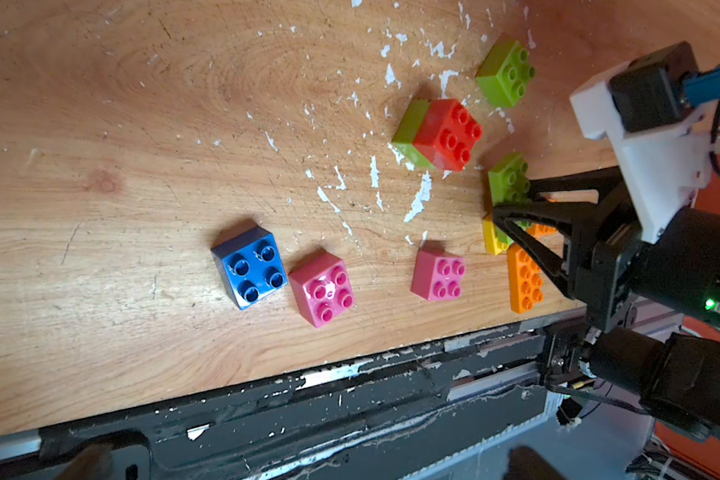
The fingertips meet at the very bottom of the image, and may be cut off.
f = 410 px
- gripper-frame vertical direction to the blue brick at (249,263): down
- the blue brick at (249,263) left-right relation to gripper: left
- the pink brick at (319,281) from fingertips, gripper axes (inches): right by 0.3, then down by 1.8, then forward by 5.8
